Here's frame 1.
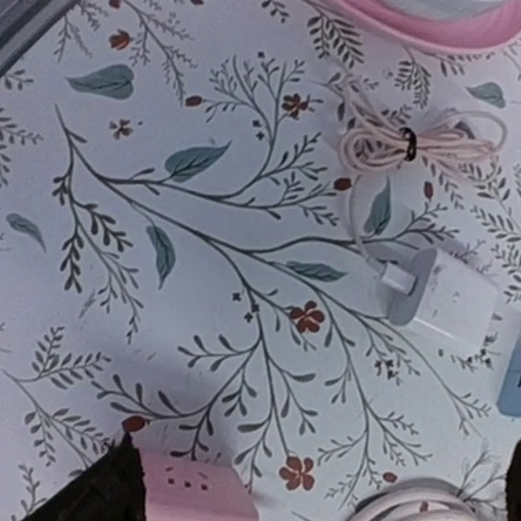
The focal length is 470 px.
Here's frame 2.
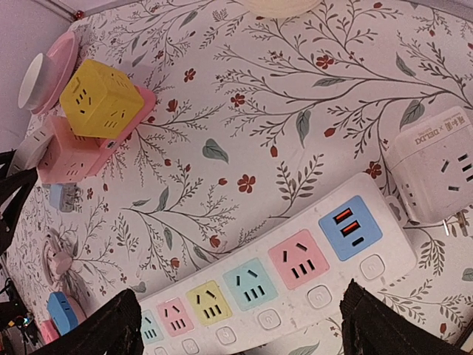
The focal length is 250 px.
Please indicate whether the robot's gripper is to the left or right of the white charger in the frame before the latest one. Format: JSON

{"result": "left"}

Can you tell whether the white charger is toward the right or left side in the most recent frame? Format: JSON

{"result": "right"}

